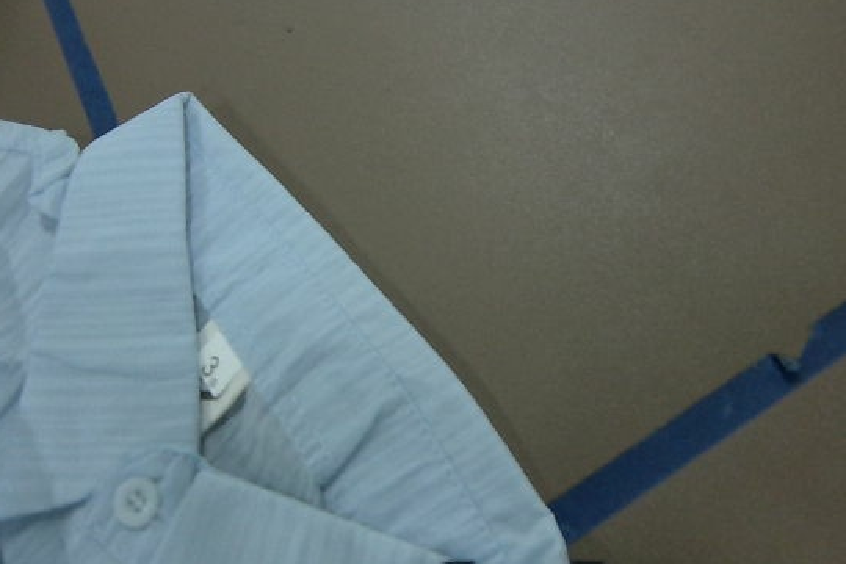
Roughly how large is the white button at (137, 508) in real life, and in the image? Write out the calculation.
Actual size ≈ 1.2 cm
Opposite edges: (137, 478), (137, 528)
Size in pixels = 528 − 478 = 50 px
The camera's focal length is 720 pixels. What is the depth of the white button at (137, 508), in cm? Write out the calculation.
Distance = focal length × actual size ÷ size in pixels = 720 × 1.2 ÷ 50 = 17.3 cm
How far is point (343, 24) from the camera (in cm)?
25.8
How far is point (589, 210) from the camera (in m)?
0.203
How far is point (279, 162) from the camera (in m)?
0.236
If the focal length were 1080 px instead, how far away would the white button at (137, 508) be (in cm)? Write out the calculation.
Distance = focal length × actual size ÷ size in pixels = 1080 × 1.2 ÷ 50 = 25.9 cm
